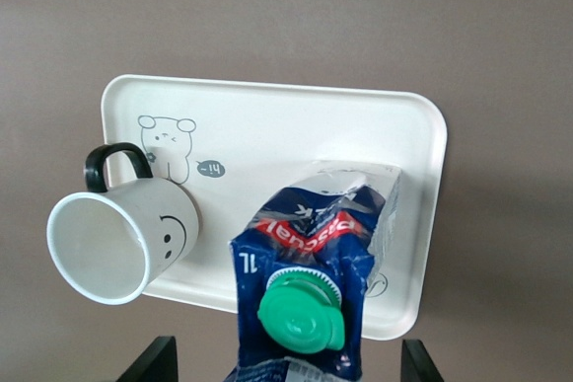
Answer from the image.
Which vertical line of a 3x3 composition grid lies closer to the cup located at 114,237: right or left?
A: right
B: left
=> B
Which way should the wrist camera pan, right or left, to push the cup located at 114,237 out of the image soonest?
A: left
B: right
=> B
